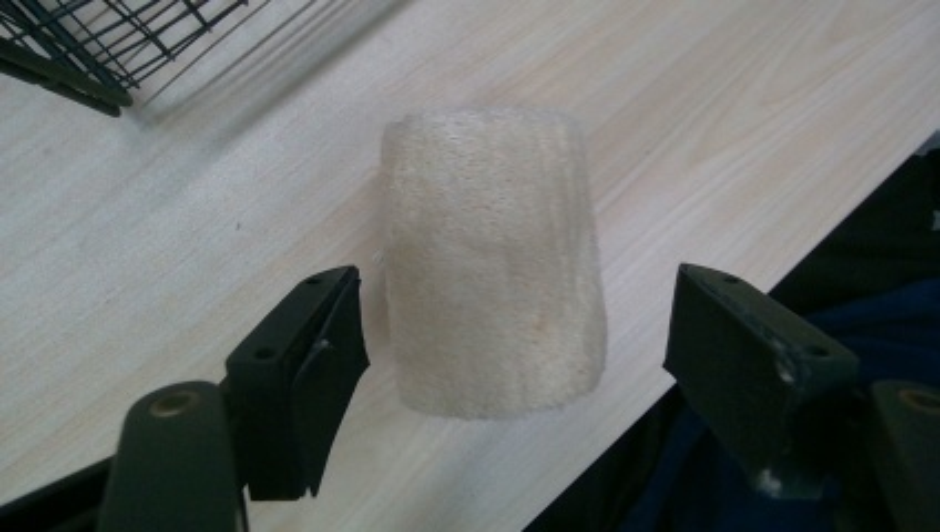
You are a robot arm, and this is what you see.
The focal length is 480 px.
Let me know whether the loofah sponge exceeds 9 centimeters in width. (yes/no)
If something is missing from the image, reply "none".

No

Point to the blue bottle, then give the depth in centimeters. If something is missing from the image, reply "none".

none

